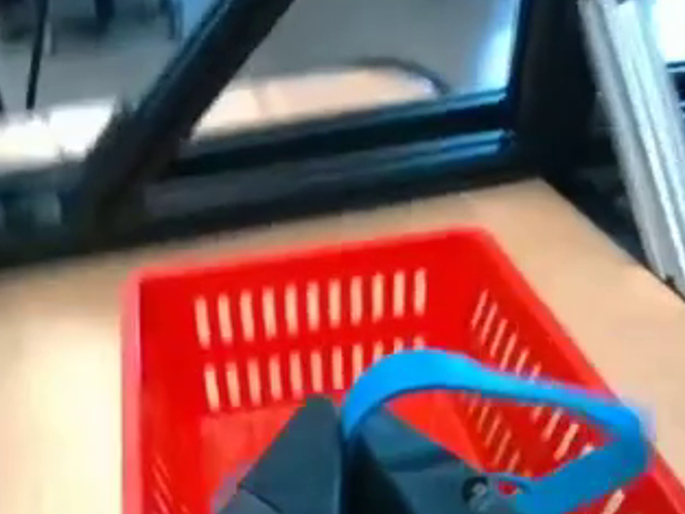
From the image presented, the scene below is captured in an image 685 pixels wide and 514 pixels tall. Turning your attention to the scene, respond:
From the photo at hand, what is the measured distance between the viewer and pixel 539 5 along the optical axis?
32.9cm

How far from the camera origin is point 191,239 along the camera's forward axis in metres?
0.32

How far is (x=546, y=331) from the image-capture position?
0.19 meters

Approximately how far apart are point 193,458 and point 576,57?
9.82 inches

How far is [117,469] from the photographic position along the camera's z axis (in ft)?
0.71

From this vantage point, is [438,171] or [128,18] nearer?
[438,171]

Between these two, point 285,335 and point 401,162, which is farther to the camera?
point 401,162

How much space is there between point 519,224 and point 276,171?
118 millimetres

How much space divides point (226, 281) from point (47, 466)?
0.09m

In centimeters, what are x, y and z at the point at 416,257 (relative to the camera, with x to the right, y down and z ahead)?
(2.3, 0.0, 22.7)

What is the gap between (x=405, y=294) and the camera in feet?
0.76

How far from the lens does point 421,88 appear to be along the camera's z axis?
1.515 ft

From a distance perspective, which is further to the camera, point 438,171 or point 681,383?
point 438,171

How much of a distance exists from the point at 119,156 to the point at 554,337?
196 mm

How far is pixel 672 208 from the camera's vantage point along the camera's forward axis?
0.30 m

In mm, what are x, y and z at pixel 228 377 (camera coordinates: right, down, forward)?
(-38, 40, 231)

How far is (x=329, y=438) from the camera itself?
0.286ft

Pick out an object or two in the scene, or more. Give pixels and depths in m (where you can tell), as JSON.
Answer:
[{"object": "blue rubber band", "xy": [451, 370]}, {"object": "red basket", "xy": [294, 322], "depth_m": 0.243}]
